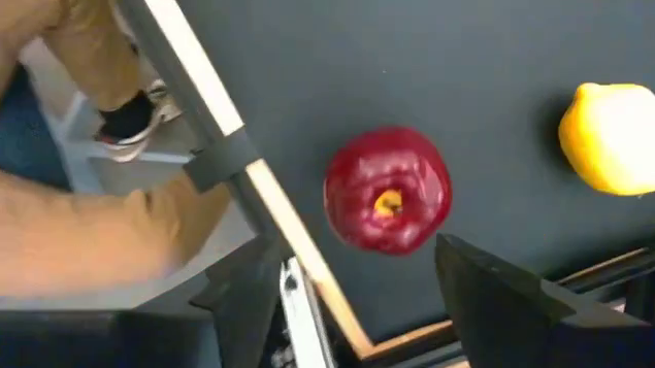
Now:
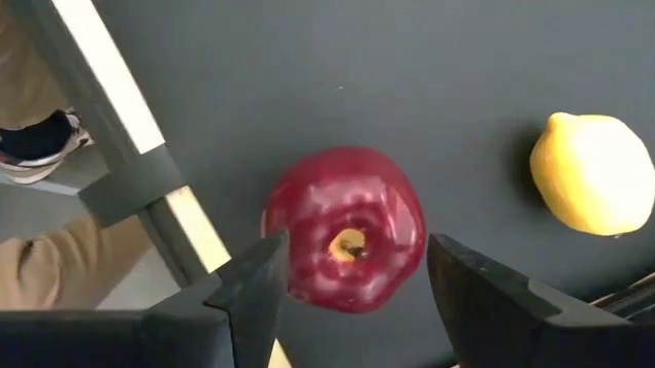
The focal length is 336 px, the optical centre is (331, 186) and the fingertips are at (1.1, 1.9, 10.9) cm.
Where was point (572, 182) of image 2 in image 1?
[596, 149]
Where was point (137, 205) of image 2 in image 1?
[224, 176]
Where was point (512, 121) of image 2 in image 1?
[543, 92]
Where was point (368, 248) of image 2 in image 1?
[404, 205]
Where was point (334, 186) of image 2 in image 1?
[378, 158]
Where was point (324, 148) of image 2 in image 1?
[371, 128]
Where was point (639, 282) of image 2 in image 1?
out of view
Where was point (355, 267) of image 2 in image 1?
[394, 219]
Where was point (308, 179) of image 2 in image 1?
[358, 154]
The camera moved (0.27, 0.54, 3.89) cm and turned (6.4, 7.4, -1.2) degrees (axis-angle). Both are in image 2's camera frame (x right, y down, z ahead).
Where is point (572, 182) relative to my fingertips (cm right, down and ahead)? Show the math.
Match in image 1: (596, 149)
Lens distortion: small
Corrected for the turn = (596, 149) rotated by (-6.4, -7.4, 1.2) degrees = (531, 193)
Shift in x = 531 - 572 = -41 px
Pixels from centre = 531 - 331 = 200 px
Depth = (focal length × move right - pixels from centre × move ahead) / shift = (336 × 0.27 - 200 × 3.89) / (-41) = (90.72 - 778) / (-41) = -687.28 / (-41) = 16.8 cm
Right of the camera = (x - centre x) × depth / focal length = (572 - 331) × 16.8 / 336 = 12.1 cm
Down from the camera = (y - centre y) × depth / focal length = (182 - 186) × 16.8 / 336 = -0.2 cm
Offset = (right, down, depth) - fingertips = (12.1, -0.2, 16.8) - (1.1, 1.9, 10.9) = (11.0, -2.1, 5.9) cm
Between the fingers? no
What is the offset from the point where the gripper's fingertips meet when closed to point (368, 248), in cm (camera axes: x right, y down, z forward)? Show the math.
Match in image 1: (404, 205)
Lens distortion: small
Corrected for the turn = (404, 205) rotated by (-6.4, -7.4, 1.2) degrees = (359, 243)
Shift in x = 359 - 368 = -9 px, too small to triangulate
Depth by eye ≈ 12.1 cm
Right of the camera = (x - centre x) × depth / focal length = (368 - 331) × 12.1 / 336 = 1.3 cm
Down from the camera = (y - centre y) × depth / focal length = (248 - 186) × 12.1 / 336 = 2.2 cm
Offset = (right, down, depth) - fingertips = (1.3, 2.2, 12.1) - (1.1, 1.9, 10.9) = (0.2, 0.3, 1.2) cm
Between the fingers? maybe
